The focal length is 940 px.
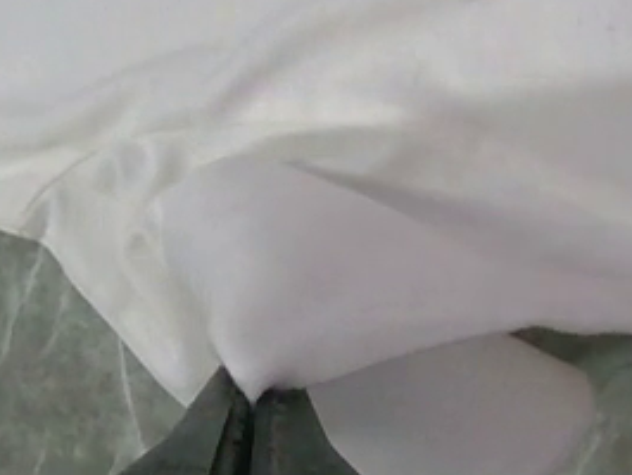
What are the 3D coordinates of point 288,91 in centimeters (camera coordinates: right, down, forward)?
(-0.8, -4.0, 25.7)

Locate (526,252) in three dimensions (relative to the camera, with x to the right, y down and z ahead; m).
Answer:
(0.050, 0.004, 0.226)

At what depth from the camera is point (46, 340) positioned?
12.18 inches

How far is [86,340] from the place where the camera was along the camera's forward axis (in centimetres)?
30.2

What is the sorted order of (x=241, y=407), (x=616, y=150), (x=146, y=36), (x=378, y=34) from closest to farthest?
(x=241, y=407) → (x=616, y=150) → (x=378, y=34) → (x=146, y=36)

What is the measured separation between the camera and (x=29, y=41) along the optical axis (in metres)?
0.291

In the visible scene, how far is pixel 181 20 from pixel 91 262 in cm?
8.2

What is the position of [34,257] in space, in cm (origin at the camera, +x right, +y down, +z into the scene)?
(-9.3, 0.7, 30.6)

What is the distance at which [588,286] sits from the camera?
21.9 cm

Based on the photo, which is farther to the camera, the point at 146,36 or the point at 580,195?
the point at 146,36

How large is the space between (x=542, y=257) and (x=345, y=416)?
0.250ft

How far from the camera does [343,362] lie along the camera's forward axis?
161 mm

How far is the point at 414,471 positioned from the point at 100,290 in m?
0.141

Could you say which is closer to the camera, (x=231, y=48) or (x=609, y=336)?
(x=609, y=336)

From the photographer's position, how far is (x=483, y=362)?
208 mm

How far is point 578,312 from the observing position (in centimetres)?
21.9

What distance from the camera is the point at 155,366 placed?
0.943 ft

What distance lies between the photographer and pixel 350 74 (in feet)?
0.819

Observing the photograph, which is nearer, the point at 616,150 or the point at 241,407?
the point at 241,407

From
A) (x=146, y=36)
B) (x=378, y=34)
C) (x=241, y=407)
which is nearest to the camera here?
(x=241, y=407)

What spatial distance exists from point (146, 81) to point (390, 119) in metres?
0.078

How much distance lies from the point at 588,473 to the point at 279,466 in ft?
0.549
